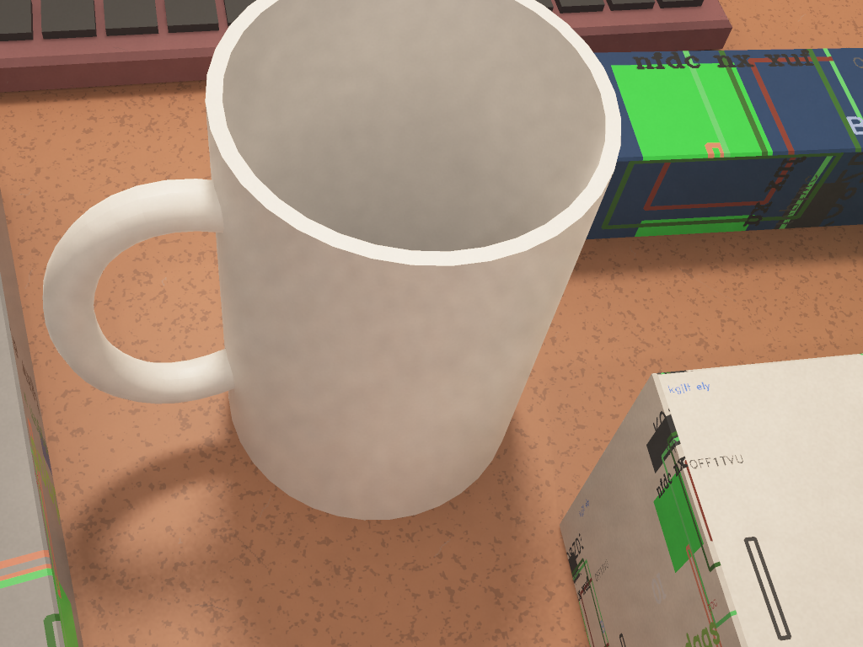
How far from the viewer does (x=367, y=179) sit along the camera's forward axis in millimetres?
266

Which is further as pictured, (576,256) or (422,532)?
(422,532)

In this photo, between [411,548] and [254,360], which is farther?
[411,548]

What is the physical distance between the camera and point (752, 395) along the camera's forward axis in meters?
0.20

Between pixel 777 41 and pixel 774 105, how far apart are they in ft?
0.29

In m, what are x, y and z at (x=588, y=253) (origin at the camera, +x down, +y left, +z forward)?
(-0.022, -0.049, 0.322)

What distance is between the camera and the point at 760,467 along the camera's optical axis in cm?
19.5

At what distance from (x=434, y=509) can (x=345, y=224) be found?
0.08m

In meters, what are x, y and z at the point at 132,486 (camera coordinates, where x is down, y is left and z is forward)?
(0.041, 0.076, 0.262)

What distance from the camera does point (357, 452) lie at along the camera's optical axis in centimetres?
23.3

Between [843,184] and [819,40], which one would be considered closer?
[843,184]

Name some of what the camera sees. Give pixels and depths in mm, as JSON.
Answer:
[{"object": "mug", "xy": [383, 162], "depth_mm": 261}]

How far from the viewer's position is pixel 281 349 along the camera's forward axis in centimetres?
20.8

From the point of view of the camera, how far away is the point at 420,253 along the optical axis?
0.568ft

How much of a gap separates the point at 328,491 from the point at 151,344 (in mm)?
70

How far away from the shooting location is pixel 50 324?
0.687 ft

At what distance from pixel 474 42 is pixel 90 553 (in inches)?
5.96

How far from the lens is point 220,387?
24.9cm
